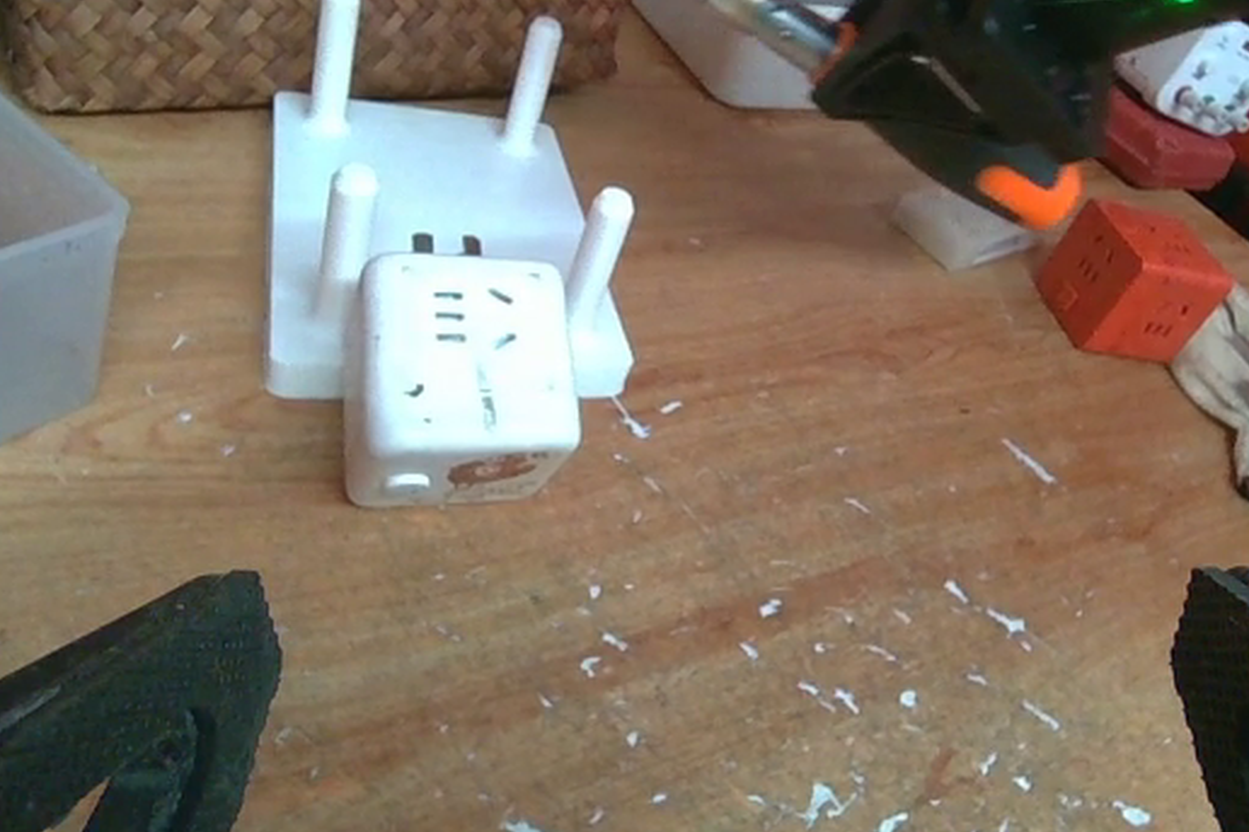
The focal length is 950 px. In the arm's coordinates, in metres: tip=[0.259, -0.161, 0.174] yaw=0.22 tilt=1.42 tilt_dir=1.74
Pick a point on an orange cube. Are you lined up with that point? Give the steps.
Orange cube: at (1131, 284)
Spot straight below the gripper: below the image
Offset right in the image ≈ 0.242 m
Offset up in the image ≈ 0.316 m
Image right, in the arm's axes = (cos(yaw), sin(yaw)) = (cos(0.22), sin(0.22)) = (0.976, 0.218)
Image up, in the arm's axes = (-sin(yaw), cos(yaw)) = (-0.218, 0.976)
Move = offset right · image right + offset up · image up = 0.242 · (0.976, 0.218) + 0.316 · (-0.218, 0.976) = (0.167, 0.361) m
Target = tip + move = (0.259, -0.161) + (0.167, 0.361) = (0.426, 0.200) m
Distance to move = √(0.167² + 0.361²) = 0.398 m
Lined up (within 0.02 m)? 0.398 ≥ 0.02, so no
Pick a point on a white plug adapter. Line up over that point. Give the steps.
White plug adapter: at (461, 376)
Spot straight below the gripper: below the image
Offset right in the image ≈ -0.041 m
Offset up in the image ≈ 0.129 m
Image right, in the arm's axes = (cos(yaw), sin(yaw)) = (cos(0.22), sin(0.22)) = (0.976, 0.218)
Image up, in the arm's axes = (-sin(yaw), cos(yaw)) = (-0.218, 0.976)
Move = offset right · image right + offset up · image up = -0.041 · (0.976, 0.218) + 0.129 · (-0.218, 0.976) = (-0.068, 0.117) m
Target = tip + move = (0.259, -0.161) + (-0.068, 0.117) = (0.191, -0.044) m
Distance to move = √((-0.068)² + 0.117²) = 0.135 m
Already lined up (within 0.02 m)? 0.135 ≥ 0.02, so no
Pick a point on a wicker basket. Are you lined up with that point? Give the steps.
Wicker basket: at (136, 8)
Spot straight below the gripper: below the image
Offset right in the image ≈ -0.196 m
Offset up in the image ≈ 0.277 m
Image right, in the arm's axes = (cos(yaw), sin(yaw)) = (cos(0.22), sin(0.22)) = (0.976, 0.218)
Image up, in the arm's axes = (-sin(yaw), cos(yaw)) = (-0.218, 0.976)
Move = offset right · image right + offset up · image up = -0.196 · (0.976, 0.218) + 0.277 · (-0.218, 0.976) = (-0.252, 0.228) m
Target = tip + move = (0.259, -0.161) + (-0.252, 0.228) = (0.007, 0.067) m
Distance to move = √((-0.252)² + 0.228²) = 0.340 m
Lined up (within 0.02 m)? 0.340 ≥ 0.02, so no
